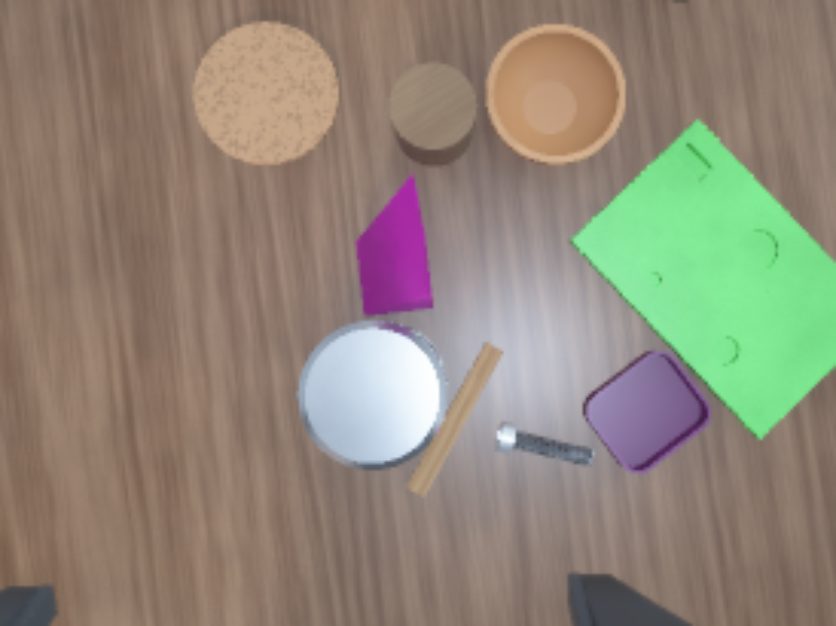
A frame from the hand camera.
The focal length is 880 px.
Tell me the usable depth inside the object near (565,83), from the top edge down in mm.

32 mm.

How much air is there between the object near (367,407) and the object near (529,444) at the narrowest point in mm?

37 mm.

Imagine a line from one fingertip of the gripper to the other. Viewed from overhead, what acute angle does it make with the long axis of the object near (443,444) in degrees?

60 degrees.

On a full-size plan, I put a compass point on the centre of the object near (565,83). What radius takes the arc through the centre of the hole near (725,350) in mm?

186 mm.

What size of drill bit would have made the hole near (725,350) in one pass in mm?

17 mm.

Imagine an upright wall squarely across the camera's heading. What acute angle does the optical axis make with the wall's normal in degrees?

88 degrees.

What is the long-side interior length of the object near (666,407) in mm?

60 mm.

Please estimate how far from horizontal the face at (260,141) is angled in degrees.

0 degrees.

